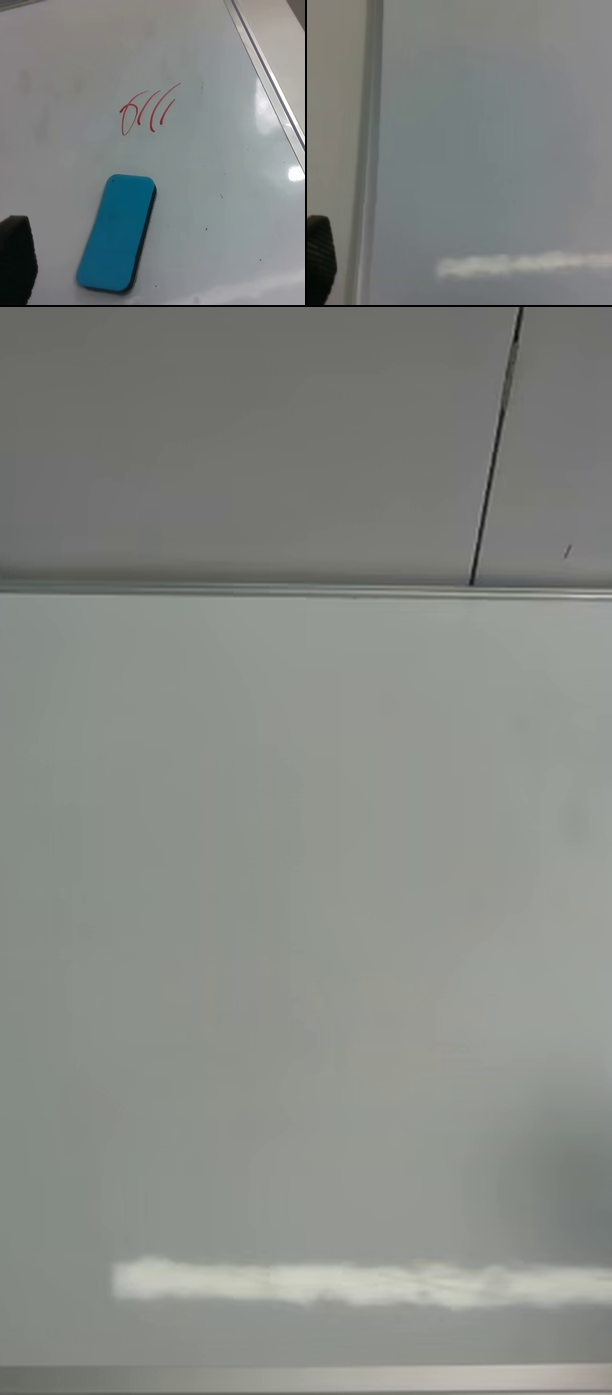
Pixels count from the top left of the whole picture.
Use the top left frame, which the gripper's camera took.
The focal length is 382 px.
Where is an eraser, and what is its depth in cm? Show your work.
Pixel: (117, 232)
Endpoints: (101, 291), (135, 175)
Apparent size = sqrt((135 - 101)**2 + (291 - 175)**2) = 121 px
Real size ~ 12.1 cm
Distance = focal length * real size / apparent size = 382 * 12.1 / 121 = 38.2 cm
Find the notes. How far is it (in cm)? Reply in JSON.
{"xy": [148, 111], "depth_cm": 48.0}
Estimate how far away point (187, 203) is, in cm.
39.2
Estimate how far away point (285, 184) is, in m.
0.392
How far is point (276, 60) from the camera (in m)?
0.504
